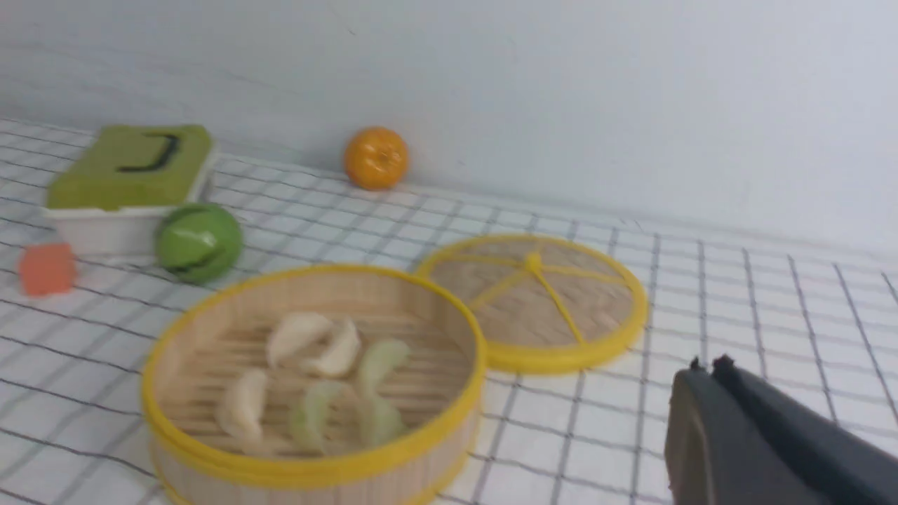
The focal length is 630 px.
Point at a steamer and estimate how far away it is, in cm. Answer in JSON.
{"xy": [308, 477], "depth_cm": 34.3}
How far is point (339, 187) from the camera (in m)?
0.80
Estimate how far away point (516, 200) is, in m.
0.79
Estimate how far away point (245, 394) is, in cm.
43.2
